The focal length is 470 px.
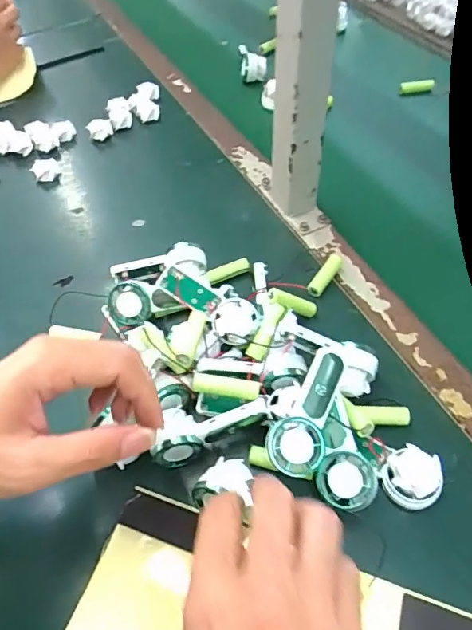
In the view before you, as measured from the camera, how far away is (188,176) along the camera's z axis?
622 mm

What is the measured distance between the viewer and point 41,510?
37.1 cm

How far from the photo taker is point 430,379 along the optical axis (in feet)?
1.370

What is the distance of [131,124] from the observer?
27.45 inches

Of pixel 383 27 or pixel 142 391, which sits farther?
pixel 383 27

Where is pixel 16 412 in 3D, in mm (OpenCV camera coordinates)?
(-119, 53, 256)

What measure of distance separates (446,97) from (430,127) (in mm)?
66

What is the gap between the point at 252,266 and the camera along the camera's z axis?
0.490 meters

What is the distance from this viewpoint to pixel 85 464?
10.25 inches

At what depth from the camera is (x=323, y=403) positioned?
1.140ft

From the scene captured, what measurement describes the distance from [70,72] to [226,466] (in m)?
0.823

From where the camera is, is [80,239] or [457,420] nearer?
[457,420]

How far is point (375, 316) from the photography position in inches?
18.21

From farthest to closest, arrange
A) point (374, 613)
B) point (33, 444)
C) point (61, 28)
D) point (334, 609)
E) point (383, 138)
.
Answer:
point (61, 28) > point (383, 138) > point (374, 613) > point (33, 444) > point (334, 609)

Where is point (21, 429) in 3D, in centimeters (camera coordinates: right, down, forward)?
(-11.8, 6.3, 26.0)

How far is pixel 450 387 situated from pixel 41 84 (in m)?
0.751

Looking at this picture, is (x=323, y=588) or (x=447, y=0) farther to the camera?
(x=447, y=0)

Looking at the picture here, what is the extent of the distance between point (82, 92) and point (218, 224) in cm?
49.6

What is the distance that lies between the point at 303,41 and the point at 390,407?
0.315 metres

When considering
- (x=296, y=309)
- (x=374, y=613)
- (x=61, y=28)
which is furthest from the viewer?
(x=61, y=28)

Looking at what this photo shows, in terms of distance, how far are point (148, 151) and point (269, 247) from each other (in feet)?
0.898

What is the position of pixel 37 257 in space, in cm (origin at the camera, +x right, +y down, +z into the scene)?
(-23.2, -6.7, 55.2)

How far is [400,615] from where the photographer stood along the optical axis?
1.020 ft
